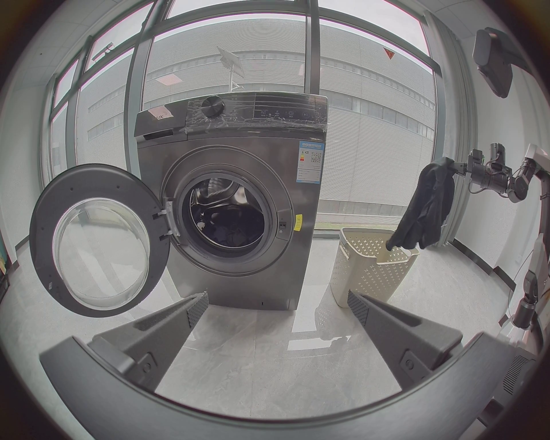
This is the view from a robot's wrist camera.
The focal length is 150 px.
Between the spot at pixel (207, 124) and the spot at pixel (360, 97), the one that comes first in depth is the spot at pixel (207, 124).
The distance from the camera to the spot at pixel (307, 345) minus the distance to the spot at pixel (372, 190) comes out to -69.7 cm.
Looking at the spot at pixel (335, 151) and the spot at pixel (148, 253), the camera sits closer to the spot at pixel (148, 253).
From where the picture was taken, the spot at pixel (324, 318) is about 60.9 cm away.
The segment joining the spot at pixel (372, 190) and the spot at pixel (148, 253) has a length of 155.8 cm.
